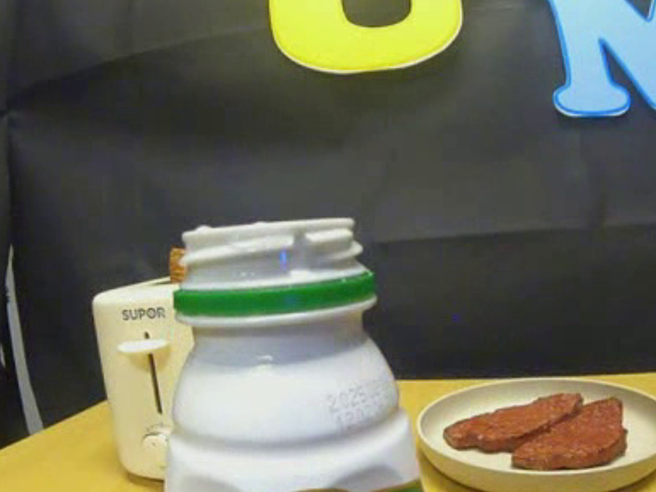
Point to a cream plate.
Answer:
(547, 465)

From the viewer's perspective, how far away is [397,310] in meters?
0.70

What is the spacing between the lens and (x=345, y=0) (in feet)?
2.34

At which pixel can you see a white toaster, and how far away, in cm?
(137, 380), 36.4 cm

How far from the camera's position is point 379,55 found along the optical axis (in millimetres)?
702

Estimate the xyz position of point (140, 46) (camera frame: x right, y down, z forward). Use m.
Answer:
(-0.287, -0.367, 0.772)

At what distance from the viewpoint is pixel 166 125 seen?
30.10 inches

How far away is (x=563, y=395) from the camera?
45.9 cm

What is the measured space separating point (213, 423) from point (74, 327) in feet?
2.62

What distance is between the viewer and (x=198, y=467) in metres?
0.09

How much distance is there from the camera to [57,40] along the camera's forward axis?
2.630 feet

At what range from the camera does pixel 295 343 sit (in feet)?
0.31

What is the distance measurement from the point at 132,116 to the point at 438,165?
0.46m

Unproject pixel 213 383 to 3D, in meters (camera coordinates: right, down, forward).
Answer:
(-0.021, 0.028, 0.095)

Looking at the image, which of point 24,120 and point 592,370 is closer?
point 592,370

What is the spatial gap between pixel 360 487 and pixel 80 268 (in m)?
0.80

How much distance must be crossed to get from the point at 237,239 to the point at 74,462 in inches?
18.04

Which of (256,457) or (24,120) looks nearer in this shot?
(256,457)
